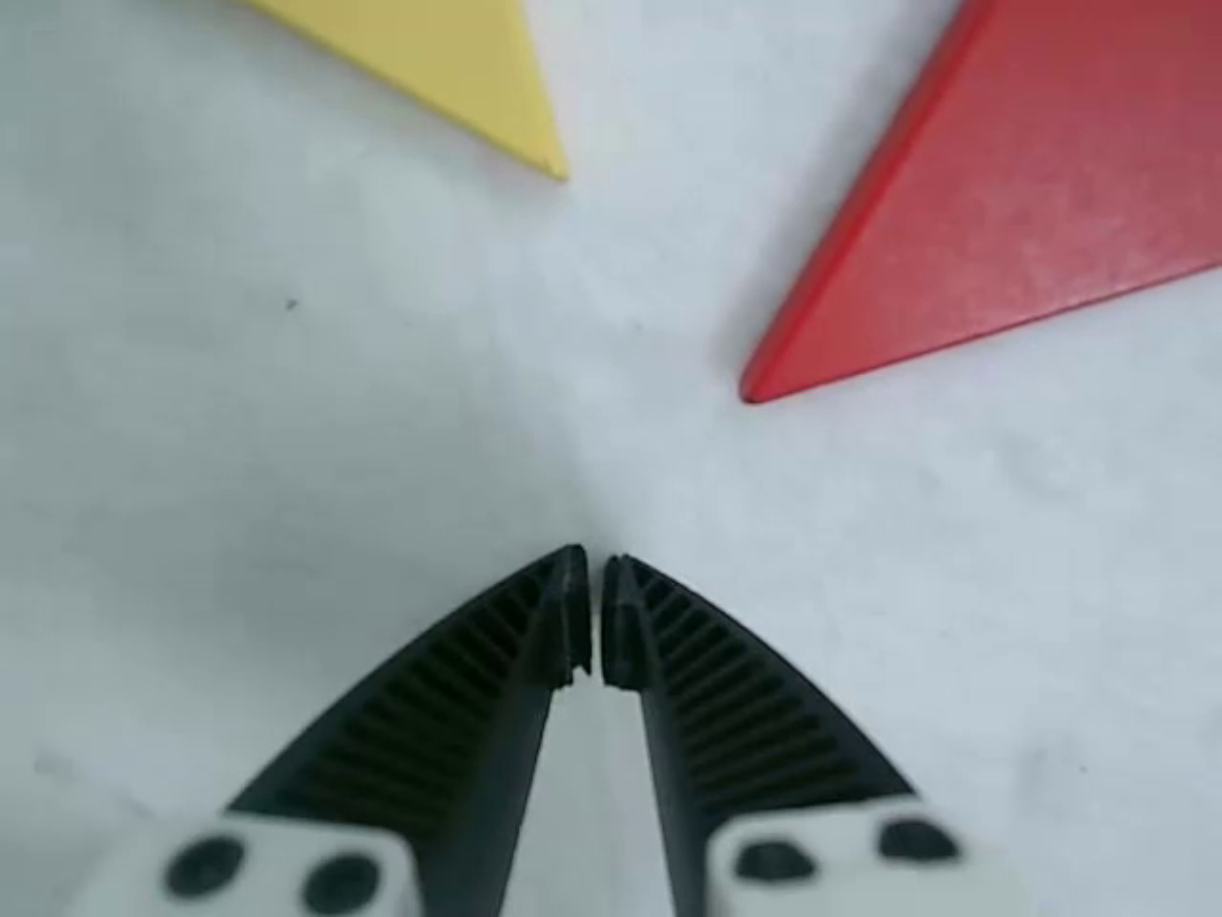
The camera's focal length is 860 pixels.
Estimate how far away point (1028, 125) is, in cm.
9.5
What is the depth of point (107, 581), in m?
0.122
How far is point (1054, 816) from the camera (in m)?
0.140
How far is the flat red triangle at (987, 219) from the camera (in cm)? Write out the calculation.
Actual size ≈ 3.3 cm
Endpoints: (935, 47), (1019, 323)
Size in pixels = √((1019 − 935)² + (323 − 47)²) = 288 px
Depth = focal length × actual size ÷ size in pixels = 860 × 3.3 ÷ 288 = 9.9 cm
